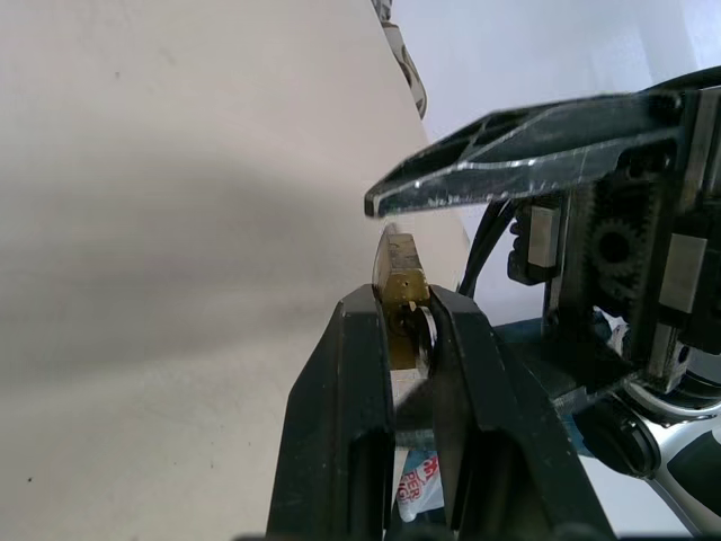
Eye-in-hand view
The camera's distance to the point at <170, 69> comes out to 212 millimeters.
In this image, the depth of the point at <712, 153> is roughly 93 millimeters.
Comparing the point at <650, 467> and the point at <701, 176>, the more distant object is the point at <650, 467>.
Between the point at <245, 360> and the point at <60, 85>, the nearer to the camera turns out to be the point at <60, 85>.
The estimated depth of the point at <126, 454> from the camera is 151 millimeters.
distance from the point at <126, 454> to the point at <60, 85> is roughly 137 millimeters
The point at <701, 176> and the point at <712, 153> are 5 millimeters apart.
